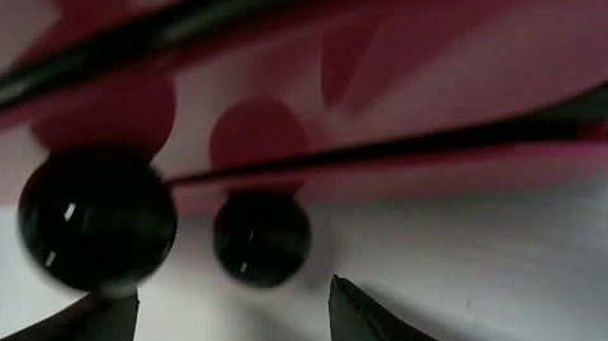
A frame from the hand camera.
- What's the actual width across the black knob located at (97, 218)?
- 3.1 centimeters
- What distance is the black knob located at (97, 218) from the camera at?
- 9.2 centimeters
